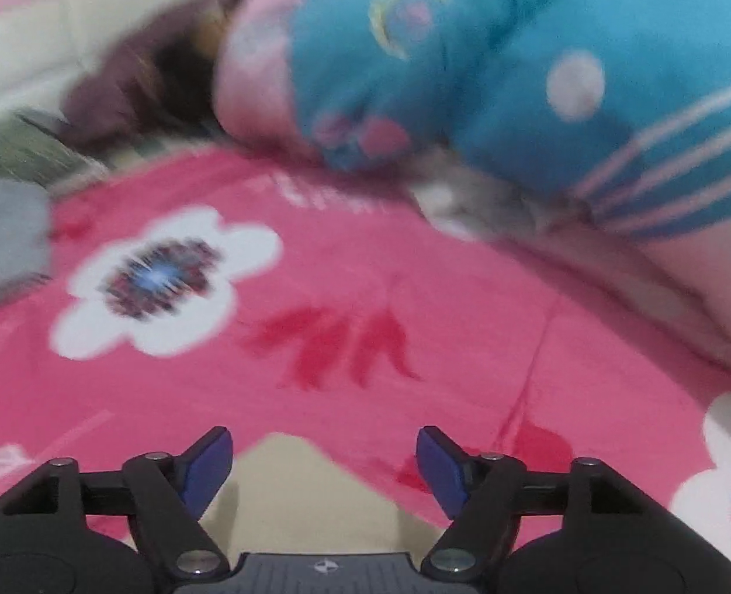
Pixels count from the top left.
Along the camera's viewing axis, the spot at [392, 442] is 261 millimetres out.
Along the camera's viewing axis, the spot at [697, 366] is 285 millimetres out.
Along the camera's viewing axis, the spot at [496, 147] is 409 millimetres out.
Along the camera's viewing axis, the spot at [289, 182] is 564 millimetres out.
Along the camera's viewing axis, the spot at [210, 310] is 367 millimetres out.
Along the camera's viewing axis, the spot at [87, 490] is 71 millimetres out.
